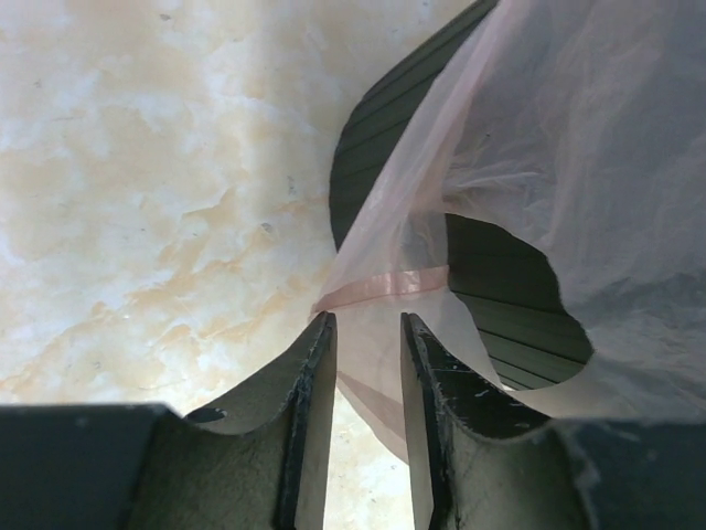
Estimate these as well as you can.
**how far away is the surface at (183, 163) from the camera in this shot**
9.2 inches.

**what is distance of the surface at (34, 73) to the camera**
8.1 inches.

**What's the length of the vector from the surface at (674, 207) to the surface at (42, 187)?**
9.0 inches.

**Estimate the distance from the camera to the surface at (533, 74).**
4.6 inches.

**distance camera the surface at (686, 272)**
3.5 inches.

**Tell me the distance between the camera and the surface at (583, 226).**
4.1 inches.

